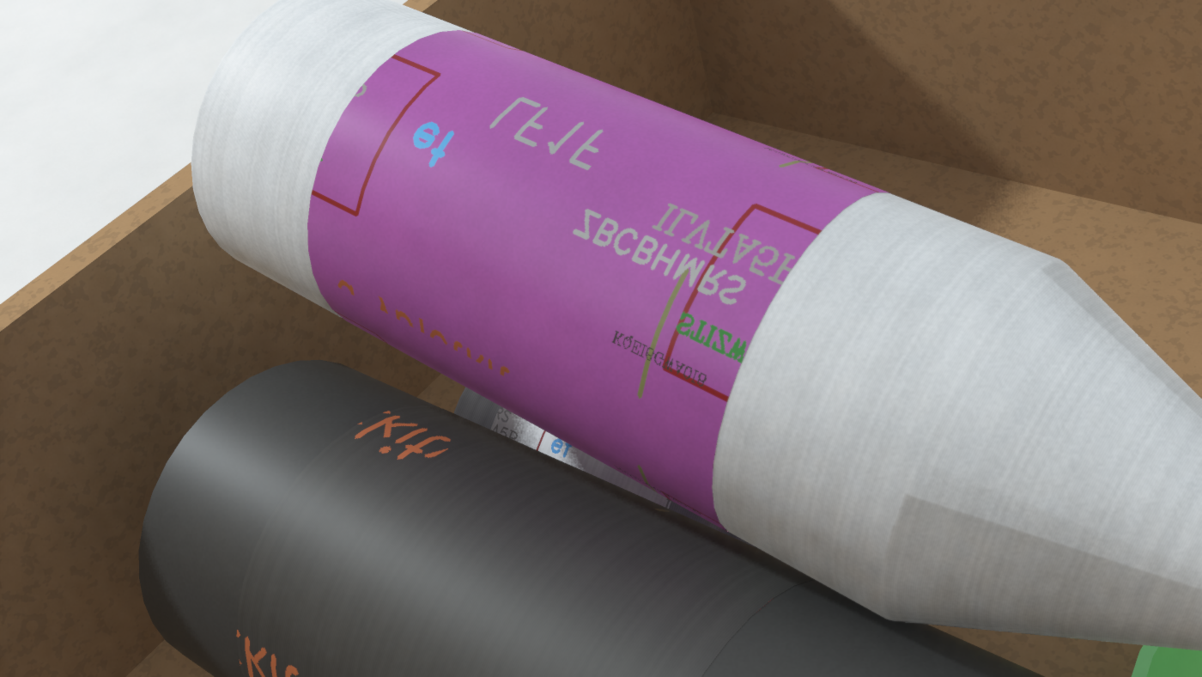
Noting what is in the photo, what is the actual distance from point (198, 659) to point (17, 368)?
0.288 feet

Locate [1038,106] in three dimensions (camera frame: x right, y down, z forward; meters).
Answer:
(0.145, -0.077, 0.459)

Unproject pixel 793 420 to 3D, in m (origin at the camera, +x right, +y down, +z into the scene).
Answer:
(0.034, 0.015, 0.245)

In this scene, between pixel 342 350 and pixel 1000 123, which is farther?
pixel 1000 123

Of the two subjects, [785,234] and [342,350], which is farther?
[342,350]

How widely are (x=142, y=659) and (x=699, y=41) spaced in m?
0.303

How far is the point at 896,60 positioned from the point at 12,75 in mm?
502

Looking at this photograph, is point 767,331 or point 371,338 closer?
point 767,331

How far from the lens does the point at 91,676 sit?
1.311 feet

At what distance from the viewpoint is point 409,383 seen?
0.468 meters

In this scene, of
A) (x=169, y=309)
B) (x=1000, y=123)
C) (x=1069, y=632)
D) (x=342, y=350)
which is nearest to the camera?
(x=1069, y=632)

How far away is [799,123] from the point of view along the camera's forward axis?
53.5 cm

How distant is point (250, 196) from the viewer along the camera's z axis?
12.44 inches

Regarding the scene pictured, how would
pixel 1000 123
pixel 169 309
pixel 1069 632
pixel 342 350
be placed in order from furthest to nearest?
pixel 1000 123 > pixel 342 350 > pixel 169 309 > pixel 1069 632

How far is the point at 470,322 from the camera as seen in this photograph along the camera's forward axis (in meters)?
0.285

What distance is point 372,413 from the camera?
33.7cm

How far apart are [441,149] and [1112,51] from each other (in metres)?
0.242

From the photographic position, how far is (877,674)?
0.249 meters

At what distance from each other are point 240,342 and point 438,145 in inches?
5.70

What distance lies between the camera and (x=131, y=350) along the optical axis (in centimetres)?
37.9

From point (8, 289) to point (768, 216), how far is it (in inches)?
17.16

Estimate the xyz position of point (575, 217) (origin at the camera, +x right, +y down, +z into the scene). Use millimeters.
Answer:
(-5, -24, 270)

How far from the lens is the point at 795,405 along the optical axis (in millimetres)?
244
